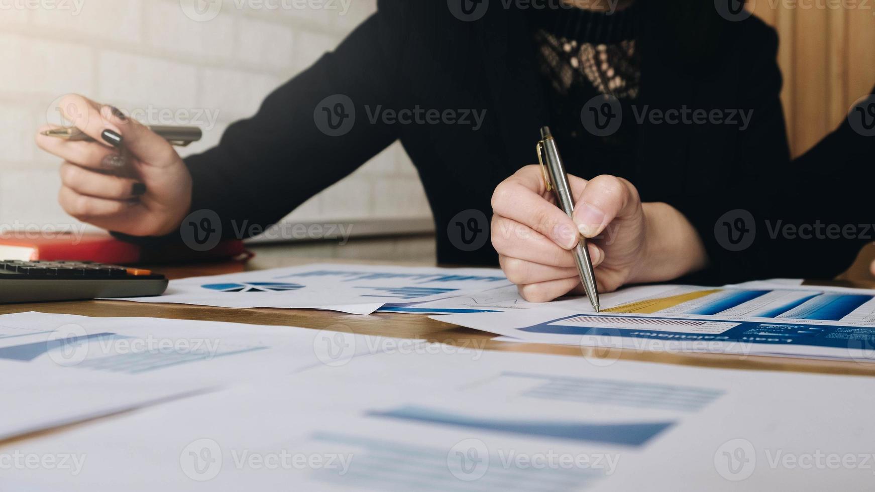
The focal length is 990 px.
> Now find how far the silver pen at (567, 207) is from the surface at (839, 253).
419 millimetres
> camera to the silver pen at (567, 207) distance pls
665 millimetres
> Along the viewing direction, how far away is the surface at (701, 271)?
834 millimetres
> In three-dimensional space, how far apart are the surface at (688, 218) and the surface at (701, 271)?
46 millimetres
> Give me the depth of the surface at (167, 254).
982 millimetres
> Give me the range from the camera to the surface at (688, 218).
834 millimetres
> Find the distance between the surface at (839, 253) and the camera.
954 millimetres
